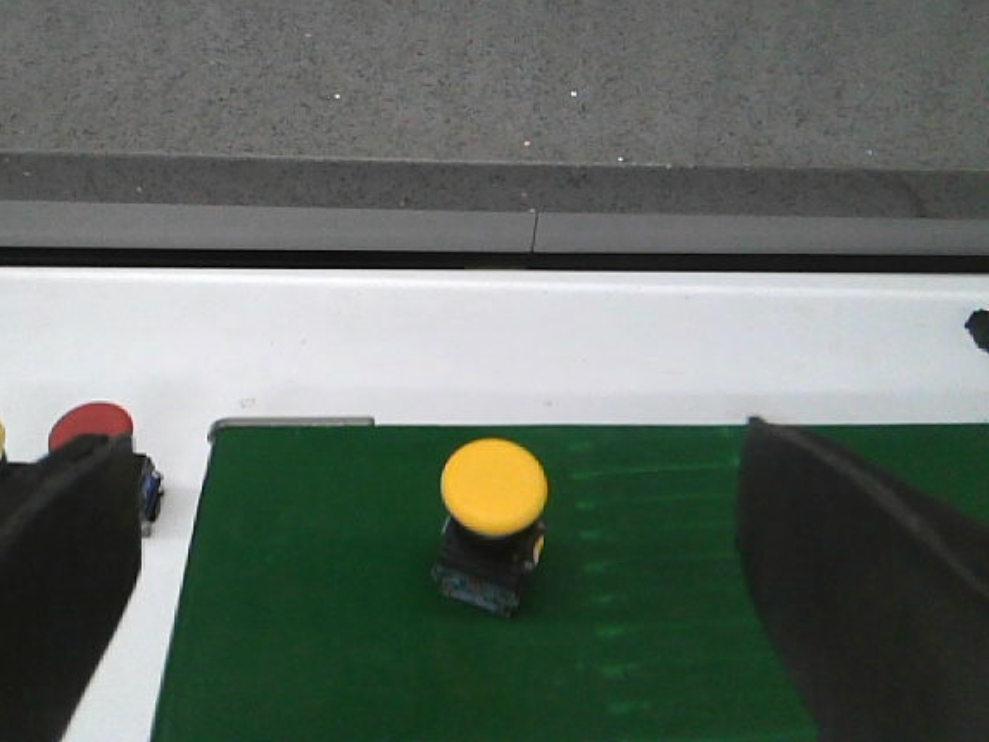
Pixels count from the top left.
The true width of the yellow cap at pixel (492, 482) is 3.9 centimeters.
Out of the yellow cap at pixel (492, 482) and the red button, the one further from the camera is the red button.
